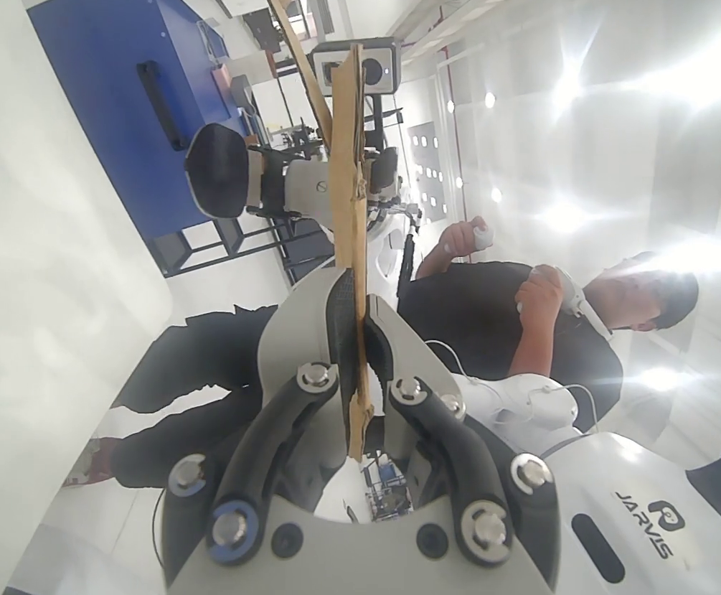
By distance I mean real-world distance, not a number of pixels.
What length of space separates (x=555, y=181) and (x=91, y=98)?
22.334 feet

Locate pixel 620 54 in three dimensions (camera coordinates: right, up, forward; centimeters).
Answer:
(363.1, 338.8, 449.8)

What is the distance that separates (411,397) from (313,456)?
0.096 feet

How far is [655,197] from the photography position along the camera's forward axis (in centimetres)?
485.1

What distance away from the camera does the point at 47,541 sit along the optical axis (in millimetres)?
578

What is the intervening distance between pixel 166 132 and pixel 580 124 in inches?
255.87

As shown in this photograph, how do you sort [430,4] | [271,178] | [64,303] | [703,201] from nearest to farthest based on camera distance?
[271,178] < [64,303] < [703,201] < [430,4]

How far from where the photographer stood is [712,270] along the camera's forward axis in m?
4.510

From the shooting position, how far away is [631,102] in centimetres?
455.7

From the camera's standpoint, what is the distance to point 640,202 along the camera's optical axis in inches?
189.55

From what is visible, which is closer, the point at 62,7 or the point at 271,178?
the point at 271,178

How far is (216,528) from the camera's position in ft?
0.190

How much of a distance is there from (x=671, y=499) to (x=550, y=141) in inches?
268.40

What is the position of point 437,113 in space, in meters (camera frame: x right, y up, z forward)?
(1.662, 3.952, 7.326)

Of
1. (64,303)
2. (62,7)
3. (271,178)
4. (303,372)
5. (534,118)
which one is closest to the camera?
(303,372)

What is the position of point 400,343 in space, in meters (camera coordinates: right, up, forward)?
(0.014, -0.015, 0.115)

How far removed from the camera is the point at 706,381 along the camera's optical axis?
181.18 inches

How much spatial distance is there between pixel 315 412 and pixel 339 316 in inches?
1.55

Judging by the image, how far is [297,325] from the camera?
0.366 ft

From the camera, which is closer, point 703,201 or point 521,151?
point 703,201

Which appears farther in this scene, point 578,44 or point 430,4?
point 430,4

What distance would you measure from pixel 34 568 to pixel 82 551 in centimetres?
12.6

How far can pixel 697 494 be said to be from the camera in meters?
0.352
